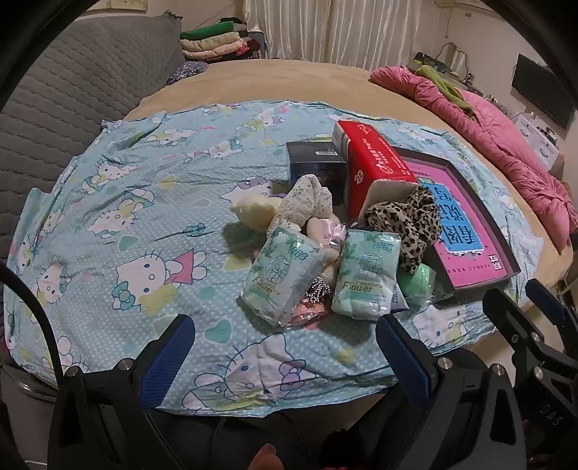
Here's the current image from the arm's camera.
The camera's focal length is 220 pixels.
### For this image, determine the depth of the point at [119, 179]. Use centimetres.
32 centimetres

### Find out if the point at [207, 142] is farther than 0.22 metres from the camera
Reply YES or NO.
YES

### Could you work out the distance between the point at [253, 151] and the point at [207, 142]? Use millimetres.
110 millimetres

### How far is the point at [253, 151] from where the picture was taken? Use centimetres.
38 centimetres

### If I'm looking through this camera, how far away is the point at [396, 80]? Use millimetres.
781 millimetres

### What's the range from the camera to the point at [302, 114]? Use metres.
0.50 metres

